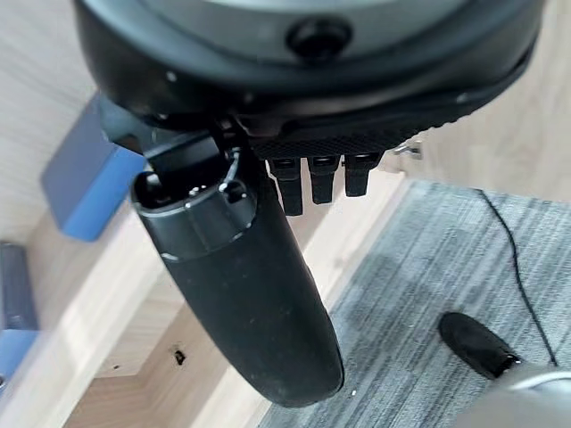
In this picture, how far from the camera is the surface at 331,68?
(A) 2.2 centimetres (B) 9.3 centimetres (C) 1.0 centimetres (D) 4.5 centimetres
D
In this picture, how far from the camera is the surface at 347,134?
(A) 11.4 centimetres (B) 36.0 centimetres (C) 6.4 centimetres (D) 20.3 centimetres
C
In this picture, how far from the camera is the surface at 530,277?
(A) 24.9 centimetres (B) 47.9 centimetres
B
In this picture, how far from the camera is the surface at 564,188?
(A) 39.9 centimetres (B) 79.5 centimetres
A
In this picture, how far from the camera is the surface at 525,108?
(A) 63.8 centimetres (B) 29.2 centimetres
B
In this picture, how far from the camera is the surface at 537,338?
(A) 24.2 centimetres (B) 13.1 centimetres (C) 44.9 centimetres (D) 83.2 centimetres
C
